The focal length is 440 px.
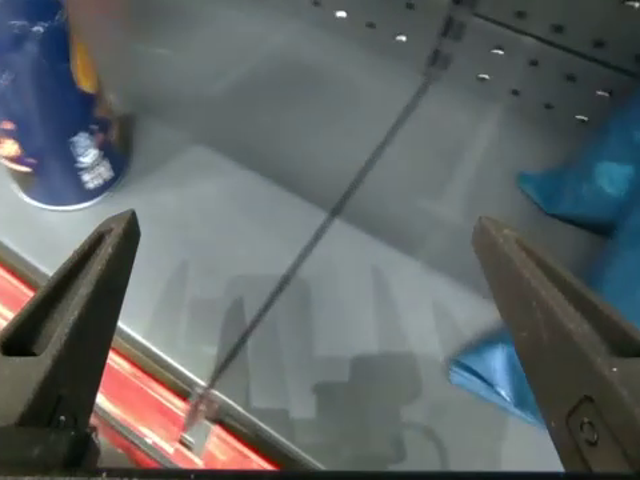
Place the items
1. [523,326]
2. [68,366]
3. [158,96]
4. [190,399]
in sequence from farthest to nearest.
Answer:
[158,96], [190,399], [523,326], [68,366]

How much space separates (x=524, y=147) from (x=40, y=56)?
322 mm

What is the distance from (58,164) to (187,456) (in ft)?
0.53

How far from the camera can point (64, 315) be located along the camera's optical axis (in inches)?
3.36

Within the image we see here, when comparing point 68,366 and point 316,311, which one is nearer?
point 68,366

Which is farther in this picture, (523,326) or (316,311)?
(316,311)

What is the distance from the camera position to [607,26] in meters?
0.29

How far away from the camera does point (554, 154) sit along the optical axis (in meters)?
0.34

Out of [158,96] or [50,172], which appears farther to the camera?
[158,96]

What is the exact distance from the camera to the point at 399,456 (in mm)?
214

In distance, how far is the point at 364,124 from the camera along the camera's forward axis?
0.34 meters

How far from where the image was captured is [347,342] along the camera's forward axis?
24.1cm

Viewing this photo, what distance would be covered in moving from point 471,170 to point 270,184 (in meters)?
0.15

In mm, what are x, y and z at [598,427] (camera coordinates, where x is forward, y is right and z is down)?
(82, 49, 33)

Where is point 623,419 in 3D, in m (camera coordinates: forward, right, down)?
(0.076, 0.049, 0.029)

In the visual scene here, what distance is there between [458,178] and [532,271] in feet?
0.74

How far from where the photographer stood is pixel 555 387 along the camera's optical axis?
3.76 inches

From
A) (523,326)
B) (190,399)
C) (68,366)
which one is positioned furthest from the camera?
(190,399)

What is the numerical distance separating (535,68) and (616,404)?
1.019 ft

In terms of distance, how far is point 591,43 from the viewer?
302mm

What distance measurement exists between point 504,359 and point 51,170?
0.25m

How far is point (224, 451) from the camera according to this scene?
20.6 cm

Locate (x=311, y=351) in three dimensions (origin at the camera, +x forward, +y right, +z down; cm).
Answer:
(23.4, -0.5, 5.9)
